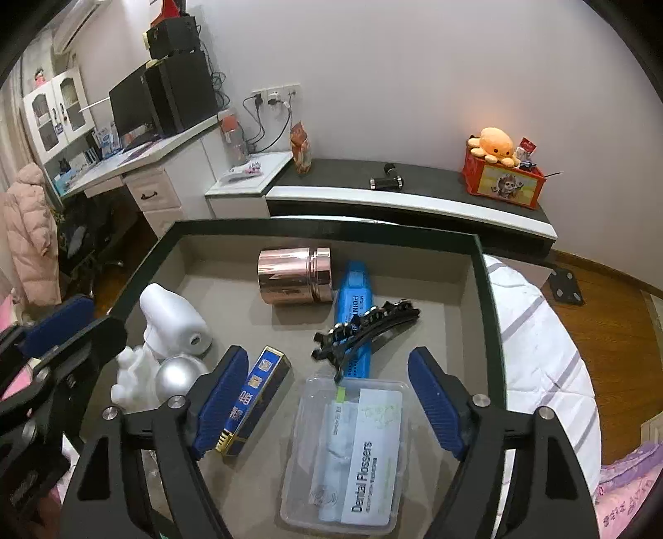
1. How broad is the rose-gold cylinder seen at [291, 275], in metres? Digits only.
0.053
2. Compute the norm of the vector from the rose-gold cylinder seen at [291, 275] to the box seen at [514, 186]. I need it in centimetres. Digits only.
101.1
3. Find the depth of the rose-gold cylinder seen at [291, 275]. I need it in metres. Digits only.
0.180
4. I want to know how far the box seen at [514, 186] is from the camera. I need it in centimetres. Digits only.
74.0
